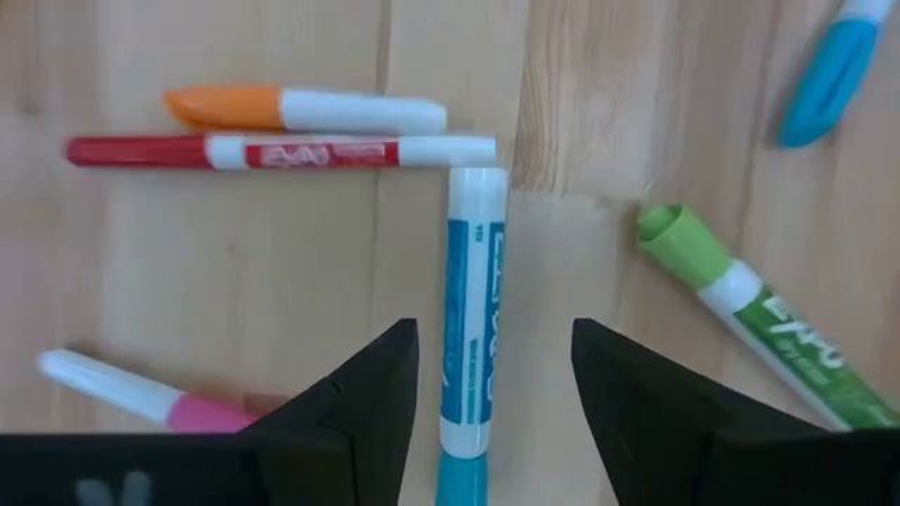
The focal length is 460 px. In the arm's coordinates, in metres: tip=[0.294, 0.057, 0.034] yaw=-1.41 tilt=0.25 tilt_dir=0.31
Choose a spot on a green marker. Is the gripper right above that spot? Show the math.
Green marker: at (785, 342)
Going straight down, the gripper lands at: (489, 304)
Offset right in the image ≈ 0.090 m
Offset up in the image ≈ -0.012 m
Image right, in the arm's axes = (cos(yaw), sin(yaw)) = (cos(-1.41), sin(-1.41)) = (0.160, -0.987)
Image up, in the arm's axes = (-sin(yaw), cos(yaw)) = (0.987, 0.160)
Move = offset right × image right + offset up × image up = 0.090 × (0.160, -0.987) + (-0.012) × (0.987, 0.160) = (0.003, -0.091) m
Goal = tip + move = (0.294, 0.057) + (0.003, -0.091) = (0.297, -0.034) m
Distance to move = √(0.003² + (-0.091)²) = 0.091 m
Lined up (within 0.02 m)? 0.091 ≥ 0.02, so no
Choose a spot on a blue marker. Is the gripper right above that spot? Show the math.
Blue marker: at (480, 184)
Going straight down, the gripper lands at: (489, 304)
Offset right in the image ≈ -0.003 m
Offset up in the image ≈ 0.036 m
Image right, in the arm's axes = (cos(yaw), sin(yaw)) = (cos(-1.41), sin(-1.41)) = (0.160, -0.987)
Image up, in the arm's axes = (-sin(yaw), cos(yaw)) = (0.987, 0.160)
Move = offset right × image right + offset up × image up = -0.003 × (0.160, -0.987) + 0.036 × (0.987, 0.160) = (0.035, 0.009) m
Goal = tip + move = (0.294, 0.057) + (0.035, 0.009) = (0.329, 0.066) m
Distance to move = √(0.035² + 0.009²) = 0.036 m
Lined up (within 0.02 m)? 0.036 ≥ 0.02, so no
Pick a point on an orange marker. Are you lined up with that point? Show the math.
Orange marker: at (211, 107)
Going straight down, the gripper lands at: (489, 304)
Offset right in the image ≈ -0.086 m
Offset up in the image ≈ 0.061 m
Image right, in the arm's axes = (cos(yaw), sin(yaw)) = (cos(-1.41), sin(-1.41)) = (0.160, -0.987)
Image up, in the arm's axes = (-sin(yaw), cos(yaw)) = (0.987, 0.160)
Move = offset right × image right + offset up × image up = -0.086 × (0.160, -0.987) + 0.061 × (0.987, 0.160) = (0.046, 0.095) m
Goal = tip + move = (0.294, 0.057) + (0.046, 0.095) = (0.340, 0.152) m
Distance to move = √(0.046² + 0.095²) = 0.106 m
Lined up (within 0.02 m)? 0.106 ≥ 0.02, so no
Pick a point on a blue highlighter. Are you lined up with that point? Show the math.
Blue highlighter: at (836, 70)
Going straight down, the gripper lands at: (489, 304)
Offset right in the image ≈ 0.101 m
Offset up in the image ≈ 0.070 m
Image right, in the arm's axes = (cos(yaw), sin(yaw)) = (cos(-1.41), sin(-1.41)) = (0.160, -0.987)
Image up, in the arm's axes = (-sin(yaw), cos(yaw)) = (0.987, 0.160)
Move = offset right × image right + offset up × image up = 0.101 × (0.160, -0.987) + 0.070 × (0.987, 0.160) = (0.085, -0.088) m
Goal = tip + move = (0.294, 0.057) + (0.085, -0.088) = (0.379, -0.031) m
Distance to move = √(0.085² + (-0.088)²) = 0.122 m
Lined up (within 0.02 m)? 0.122 ≥ 0.02, so no
